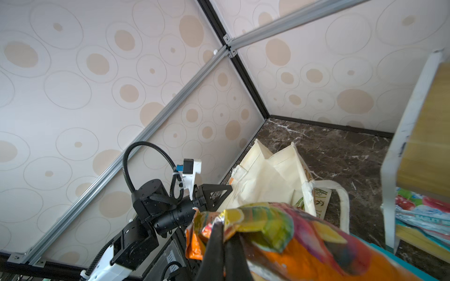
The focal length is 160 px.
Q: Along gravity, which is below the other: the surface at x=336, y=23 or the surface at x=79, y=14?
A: surface at x=336, y=23
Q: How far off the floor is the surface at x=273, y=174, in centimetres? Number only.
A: 19.7
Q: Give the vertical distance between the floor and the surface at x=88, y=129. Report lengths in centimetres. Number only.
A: 54.9
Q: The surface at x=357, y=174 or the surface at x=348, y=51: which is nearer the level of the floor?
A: surface at x=357, y=174
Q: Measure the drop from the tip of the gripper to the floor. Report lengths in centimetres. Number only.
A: 48.8
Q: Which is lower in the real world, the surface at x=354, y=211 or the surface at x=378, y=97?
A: surface at x=354, y=211
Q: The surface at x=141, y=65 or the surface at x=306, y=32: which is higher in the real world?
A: surface at x=141, y=65
